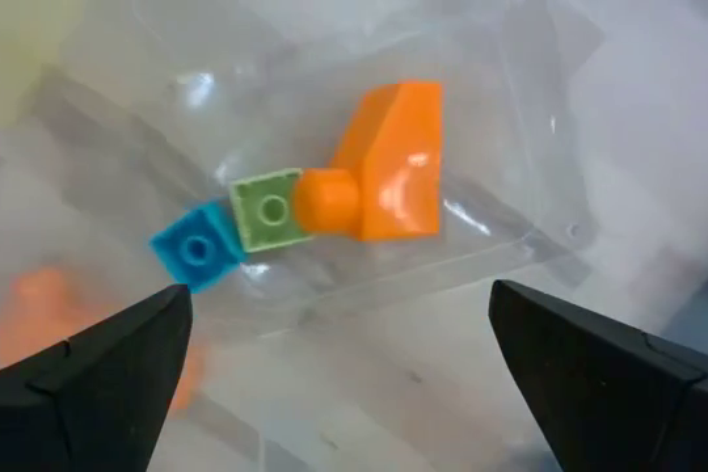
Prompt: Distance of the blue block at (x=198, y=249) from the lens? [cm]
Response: approximately 19.6 centimeters

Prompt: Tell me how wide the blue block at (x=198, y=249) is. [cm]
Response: approximately 3.8 centimeters

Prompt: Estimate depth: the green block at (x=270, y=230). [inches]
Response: approximately 7.5 inches

